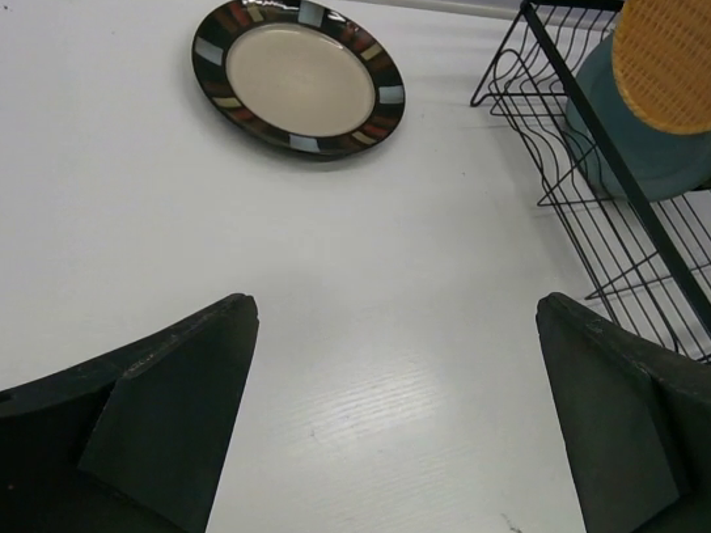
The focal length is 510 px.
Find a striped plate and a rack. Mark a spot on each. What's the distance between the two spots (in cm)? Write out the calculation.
Striped plate: pixel (284, 66), depth ≈ 55.2 cm
Rack: pixel (673, 266), depth ≈ 42.9 cm
Gap across the image ≈ 41.7 cm
Depth gap = 55.2 - 42.9 = 12.3 cm
Total distance = √(gap across the image² + depth gap²) = √(41.7² + 12.3²) = 43.5 cm
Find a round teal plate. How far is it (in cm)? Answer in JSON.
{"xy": [668, 164], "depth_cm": 59.3}
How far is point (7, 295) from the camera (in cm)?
35.6
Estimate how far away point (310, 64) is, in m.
0.57
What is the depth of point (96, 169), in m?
0.42
